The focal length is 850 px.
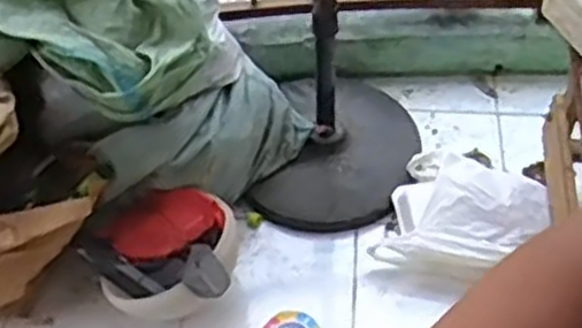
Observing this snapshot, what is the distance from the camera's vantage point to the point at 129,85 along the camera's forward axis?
53.53 inches

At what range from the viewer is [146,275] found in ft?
4.817

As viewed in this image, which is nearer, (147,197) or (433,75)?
(147,197)

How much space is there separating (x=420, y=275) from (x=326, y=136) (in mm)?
322

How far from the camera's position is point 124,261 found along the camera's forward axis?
1.473 m

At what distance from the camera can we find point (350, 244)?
160.0 cm

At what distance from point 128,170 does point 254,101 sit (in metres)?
0.280

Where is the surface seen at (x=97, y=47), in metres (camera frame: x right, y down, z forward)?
(-0.297, -0.181, 1.353)

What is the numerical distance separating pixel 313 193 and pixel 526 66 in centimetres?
58.0

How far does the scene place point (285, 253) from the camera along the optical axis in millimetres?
1601

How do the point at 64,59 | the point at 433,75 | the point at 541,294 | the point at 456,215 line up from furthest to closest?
the point at 433,75 > the point at 456,215 > the point at 64,59 > the point at 541,294

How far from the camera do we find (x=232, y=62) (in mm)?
1576

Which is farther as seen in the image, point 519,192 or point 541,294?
point 519,192

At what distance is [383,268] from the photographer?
153.7 cm

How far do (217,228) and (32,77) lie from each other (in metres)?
0.399

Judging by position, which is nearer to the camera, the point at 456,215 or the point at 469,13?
the point at 456,215

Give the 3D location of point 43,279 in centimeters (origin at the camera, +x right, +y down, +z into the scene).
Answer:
(-40.2, 18.6, 147.7)

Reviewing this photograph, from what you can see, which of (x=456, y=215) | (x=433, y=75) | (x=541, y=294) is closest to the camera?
(x=541, y=294)

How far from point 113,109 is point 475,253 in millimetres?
655

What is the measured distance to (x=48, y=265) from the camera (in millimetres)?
1448

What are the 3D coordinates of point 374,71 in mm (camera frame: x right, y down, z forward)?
(175, -193, 1778)

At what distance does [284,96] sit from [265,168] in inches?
6.06

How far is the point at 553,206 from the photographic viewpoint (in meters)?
1.467
